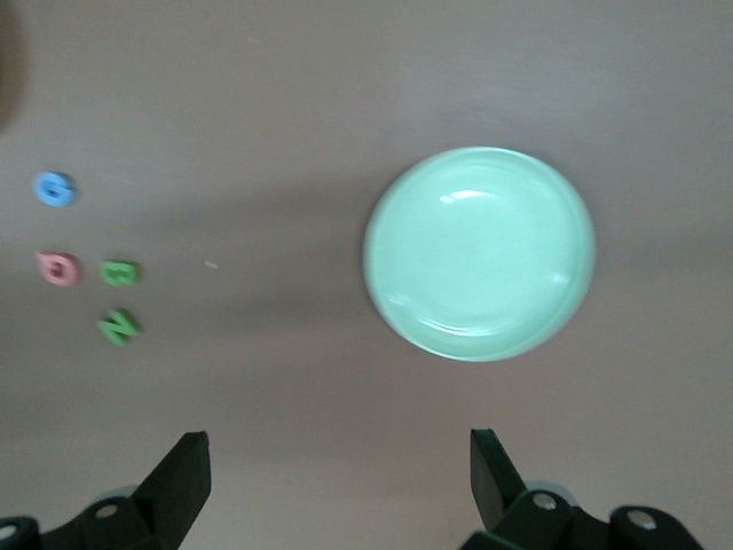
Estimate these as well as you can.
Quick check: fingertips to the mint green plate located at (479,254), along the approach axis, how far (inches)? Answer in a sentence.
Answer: The axial distance from the jaws to the mint green plate located at (479,254) is 10.3 inches.
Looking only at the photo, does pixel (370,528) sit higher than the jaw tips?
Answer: No.
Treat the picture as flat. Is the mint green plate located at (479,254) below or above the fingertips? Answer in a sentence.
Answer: The mint green plate located at (479,254) appears above the fingertips in the picture.
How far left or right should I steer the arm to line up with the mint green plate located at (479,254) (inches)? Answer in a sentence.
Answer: To be in line with the mint green plate located at (479,254), the fingertips should slide 4.6 inches right.
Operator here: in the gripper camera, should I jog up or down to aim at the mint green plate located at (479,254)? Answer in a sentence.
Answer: The gripper, to aim squarely at the mint green plate located at (479,254), must move in the image up.
